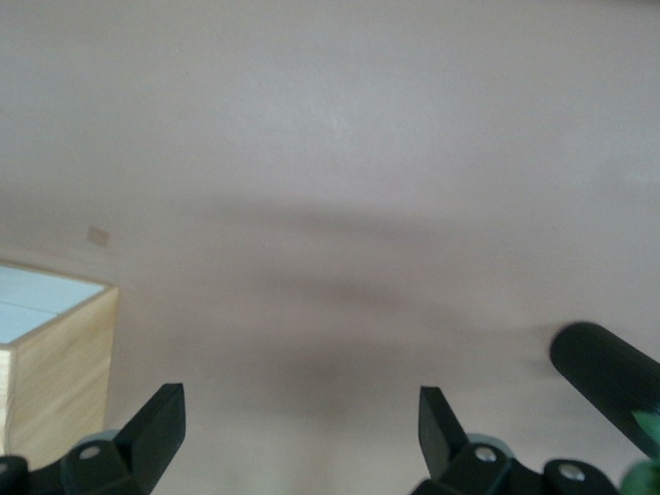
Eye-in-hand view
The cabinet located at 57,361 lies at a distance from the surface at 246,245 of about 27.0 cm.
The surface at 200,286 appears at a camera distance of 58.5 cm.
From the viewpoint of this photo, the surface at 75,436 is 55.3 cm away.
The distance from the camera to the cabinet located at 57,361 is 47.6 cm.
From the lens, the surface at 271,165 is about 54.8 cm away.
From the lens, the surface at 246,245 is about 57.3 cm away.
